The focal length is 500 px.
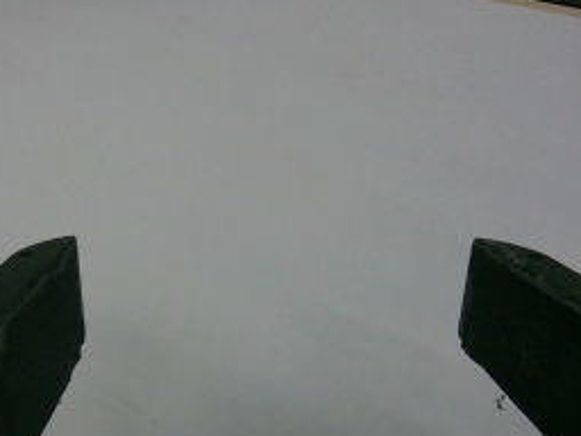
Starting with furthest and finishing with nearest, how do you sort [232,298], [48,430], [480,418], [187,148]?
[187,148] > [232,298] > [480,418] > [48,430]

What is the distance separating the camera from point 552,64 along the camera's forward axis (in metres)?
0.323

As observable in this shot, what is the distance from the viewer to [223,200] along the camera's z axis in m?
0.208

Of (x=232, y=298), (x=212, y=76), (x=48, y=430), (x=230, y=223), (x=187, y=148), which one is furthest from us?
(x=212, y=76)

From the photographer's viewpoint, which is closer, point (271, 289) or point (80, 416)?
point (80, 416)

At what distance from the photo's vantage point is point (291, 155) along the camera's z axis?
23.5 cm

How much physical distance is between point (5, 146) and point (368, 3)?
27.1 cm

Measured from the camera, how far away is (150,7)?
34.1cm

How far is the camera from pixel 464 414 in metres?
0.153

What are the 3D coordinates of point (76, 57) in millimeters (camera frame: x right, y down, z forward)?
(-128, -96, 283)

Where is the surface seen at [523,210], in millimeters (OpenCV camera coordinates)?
(98, -3, 224)

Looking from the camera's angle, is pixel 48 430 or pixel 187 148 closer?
pixel 48 430

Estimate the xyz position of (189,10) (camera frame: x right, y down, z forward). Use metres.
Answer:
(-0.071, -0.146, 0.343)

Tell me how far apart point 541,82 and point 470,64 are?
40 mm

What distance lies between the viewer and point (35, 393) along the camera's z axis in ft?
0.226

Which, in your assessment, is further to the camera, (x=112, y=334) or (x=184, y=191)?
(x=184, y=191)

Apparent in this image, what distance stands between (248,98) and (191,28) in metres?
0.092

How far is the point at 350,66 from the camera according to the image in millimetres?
301

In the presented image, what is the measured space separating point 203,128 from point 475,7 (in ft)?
0.800

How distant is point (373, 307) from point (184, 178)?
0.322 ft

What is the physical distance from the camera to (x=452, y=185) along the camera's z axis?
231 mm

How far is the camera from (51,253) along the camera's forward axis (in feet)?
0.265

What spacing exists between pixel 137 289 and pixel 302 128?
4.84 inches
